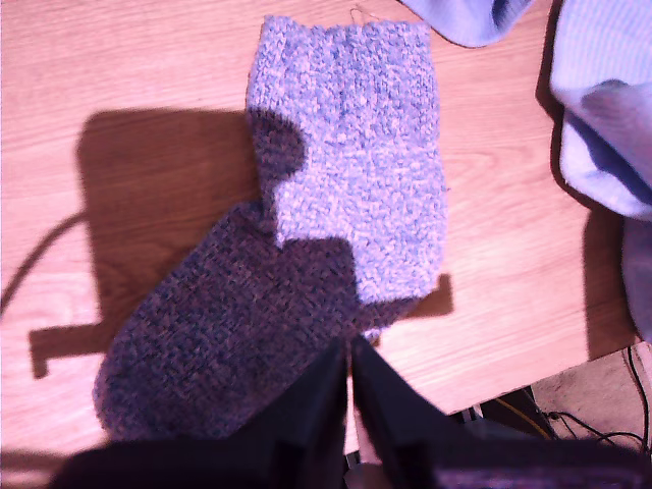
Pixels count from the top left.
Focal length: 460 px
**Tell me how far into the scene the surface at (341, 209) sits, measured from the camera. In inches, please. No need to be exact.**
About 8 in from the camera.

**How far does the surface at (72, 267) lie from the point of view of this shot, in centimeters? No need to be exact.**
19 cm or so.

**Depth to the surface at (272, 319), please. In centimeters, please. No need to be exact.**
About 20 cm.

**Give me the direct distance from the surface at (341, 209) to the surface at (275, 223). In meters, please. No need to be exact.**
Just about 0.03 m.

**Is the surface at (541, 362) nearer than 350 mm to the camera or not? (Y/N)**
Y

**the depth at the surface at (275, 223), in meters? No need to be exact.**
About 0.20 m.

